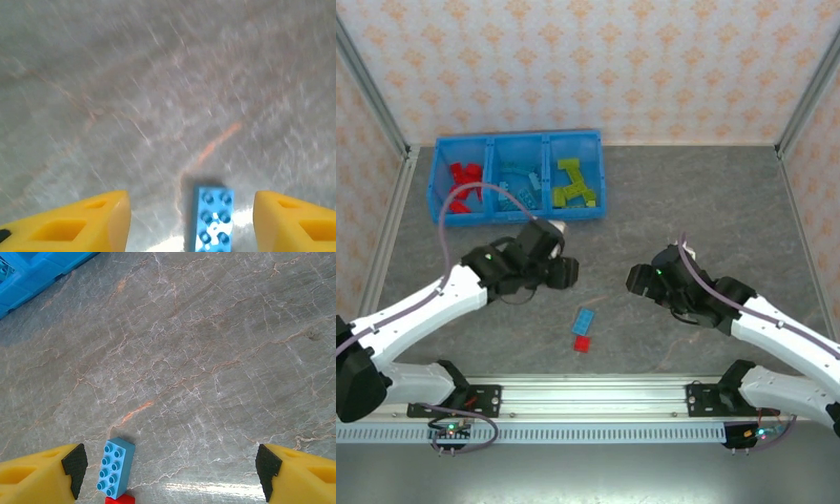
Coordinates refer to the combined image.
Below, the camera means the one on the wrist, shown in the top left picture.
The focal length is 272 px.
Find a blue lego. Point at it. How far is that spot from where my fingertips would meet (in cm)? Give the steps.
Where the fingertips would meet: at (191, 203), depth ~ 9.4 cm
Blue lego: at (212, 224), depth ~ 22.5 cm
Ahead = object depth - fingertip depth = 22.5 - 9.4 = 13.1 cm
Right of the fingertips ~ 1.9 cm
Down from the fingertips ~ 6.6 cm
Total distance = sqrt(ahead**2 + right**2 + down**2) = sqrt(13.1**2 + 1.9**2 + 6.6**2) = 14.8 cm
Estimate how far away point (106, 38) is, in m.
0.242
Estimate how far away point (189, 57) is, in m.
0.260
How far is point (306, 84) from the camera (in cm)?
28.9
